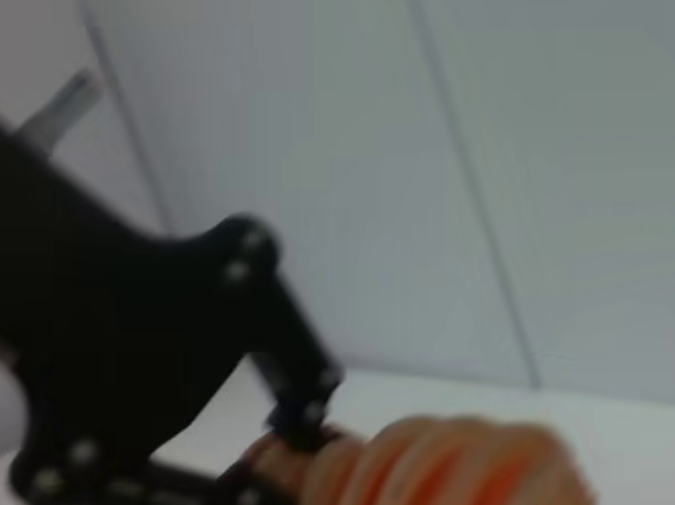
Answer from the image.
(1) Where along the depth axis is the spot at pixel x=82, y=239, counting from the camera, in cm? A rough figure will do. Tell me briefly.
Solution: Around 29cm.
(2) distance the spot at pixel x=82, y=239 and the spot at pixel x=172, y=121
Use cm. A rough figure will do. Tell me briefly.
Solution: About 65cm.
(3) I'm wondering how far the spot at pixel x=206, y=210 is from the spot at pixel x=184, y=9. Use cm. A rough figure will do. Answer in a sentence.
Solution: That's roughly 17cm.
